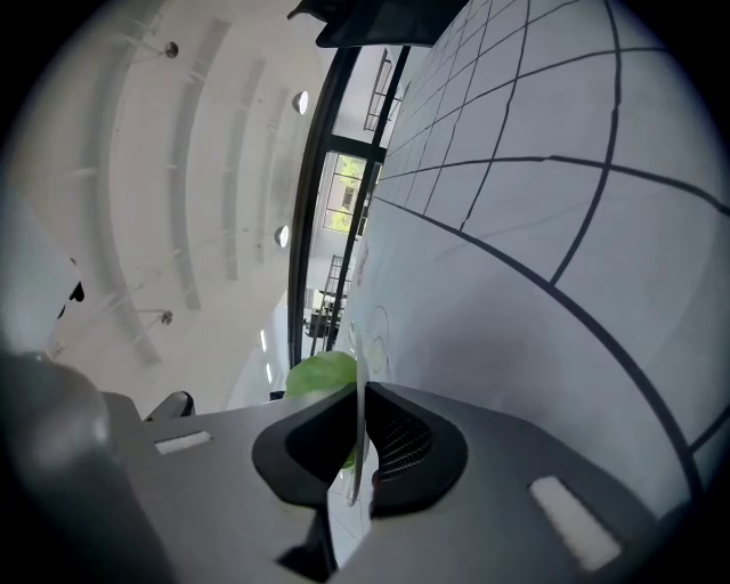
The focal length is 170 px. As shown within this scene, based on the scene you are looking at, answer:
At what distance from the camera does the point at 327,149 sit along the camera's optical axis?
19.81 inches

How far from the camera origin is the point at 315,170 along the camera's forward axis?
525mm

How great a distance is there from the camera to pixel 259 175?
11.279 ft

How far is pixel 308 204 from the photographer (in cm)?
58.4

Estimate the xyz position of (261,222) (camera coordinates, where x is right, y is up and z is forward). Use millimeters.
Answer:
(-2852, 2000, 4155)

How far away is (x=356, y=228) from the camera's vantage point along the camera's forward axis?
0.67 m

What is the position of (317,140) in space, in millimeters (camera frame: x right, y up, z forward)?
(-163, 533, 467)

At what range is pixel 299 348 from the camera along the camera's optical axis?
36.73 inches

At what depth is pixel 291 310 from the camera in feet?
2.63

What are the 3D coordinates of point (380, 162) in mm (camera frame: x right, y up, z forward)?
(55, 481, 534)

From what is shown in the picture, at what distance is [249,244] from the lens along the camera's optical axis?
13.126 ft

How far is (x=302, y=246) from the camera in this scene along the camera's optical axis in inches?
26.12

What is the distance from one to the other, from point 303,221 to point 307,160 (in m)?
0.23
